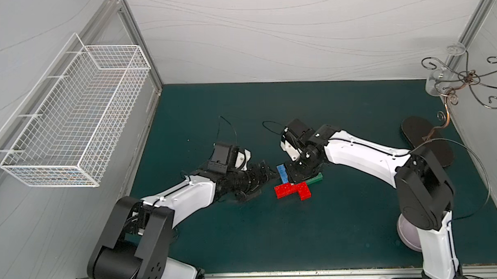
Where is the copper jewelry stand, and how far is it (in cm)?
(432, 142), 104.0 cm
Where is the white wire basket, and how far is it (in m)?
(69, 126), 0.703 m
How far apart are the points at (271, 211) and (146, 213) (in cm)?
46.4
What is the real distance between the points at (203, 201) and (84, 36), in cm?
56.5
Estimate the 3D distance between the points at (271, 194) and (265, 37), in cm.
56.4
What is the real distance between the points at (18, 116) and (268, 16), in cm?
72.6
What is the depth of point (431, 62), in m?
0.840
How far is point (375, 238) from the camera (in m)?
0.857
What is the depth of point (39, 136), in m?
0.637
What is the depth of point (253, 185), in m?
0.797
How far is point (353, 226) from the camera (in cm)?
86.9
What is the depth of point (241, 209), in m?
0.898
